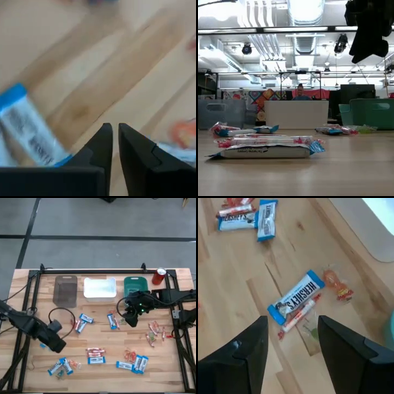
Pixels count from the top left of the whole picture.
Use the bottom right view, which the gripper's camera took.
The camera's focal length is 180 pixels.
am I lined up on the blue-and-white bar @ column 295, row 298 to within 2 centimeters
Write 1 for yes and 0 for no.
0

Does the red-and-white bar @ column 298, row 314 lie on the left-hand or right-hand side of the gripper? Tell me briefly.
Right!

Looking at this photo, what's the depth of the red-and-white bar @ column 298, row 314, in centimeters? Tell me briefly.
Estimated at 26.3 centimeters.

